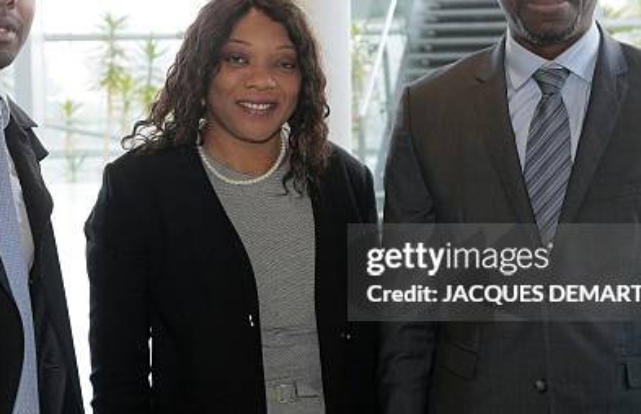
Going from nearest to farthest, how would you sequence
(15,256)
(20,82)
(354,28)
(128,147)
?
(15,256)
(128,147)
(354,28)
(20,82)

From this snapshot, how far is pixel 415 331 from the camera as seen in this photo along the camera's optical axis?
2357mm

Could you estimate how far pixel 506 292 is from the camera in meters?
2.29

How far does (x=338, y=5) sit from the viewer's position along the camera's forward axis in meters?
5.13

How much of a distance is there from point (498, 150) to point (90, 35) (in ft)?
36.0

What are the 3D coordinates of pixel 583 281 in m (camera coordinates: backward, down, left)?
(-2.23, 0.15, -0.52)

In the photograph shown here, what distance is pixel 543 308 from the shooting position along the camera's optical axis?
226cm

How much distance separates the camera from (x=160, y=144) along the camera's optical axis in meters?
2.43

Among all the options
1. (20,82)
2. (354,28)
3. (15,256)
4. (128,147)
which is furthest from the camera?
(20,82)

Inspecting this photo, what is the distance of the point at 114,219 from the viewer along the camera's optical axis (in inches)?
90.3

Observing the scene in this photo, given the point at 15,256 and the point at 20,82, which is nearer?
the point at 15,256

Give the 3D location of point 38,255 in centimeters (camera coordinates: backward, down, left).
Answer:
(-220, 10, 57)

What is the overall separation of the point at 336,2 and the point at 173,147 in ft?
9.33

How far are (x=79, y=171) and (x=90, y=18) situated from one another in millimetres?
2273

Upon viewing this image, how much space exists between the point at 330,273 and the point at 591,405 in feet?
1.94

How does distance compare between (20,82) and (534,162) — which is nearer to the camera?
(534,162)

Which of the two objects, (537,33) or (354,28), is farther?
(354,28)

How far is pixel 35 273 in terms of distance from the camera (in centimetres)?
219

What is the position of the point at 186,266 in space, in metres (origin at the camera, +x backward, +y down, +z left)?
(-2.32, 0.13, 0.28)

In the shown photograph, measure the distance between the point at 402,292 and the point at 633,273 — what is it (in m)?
0.48

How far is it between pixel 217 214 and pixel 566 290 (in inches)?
29.0

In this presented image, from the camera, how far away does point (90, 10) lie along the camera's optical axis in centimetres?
1240

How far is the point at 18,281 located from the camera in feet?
6.96
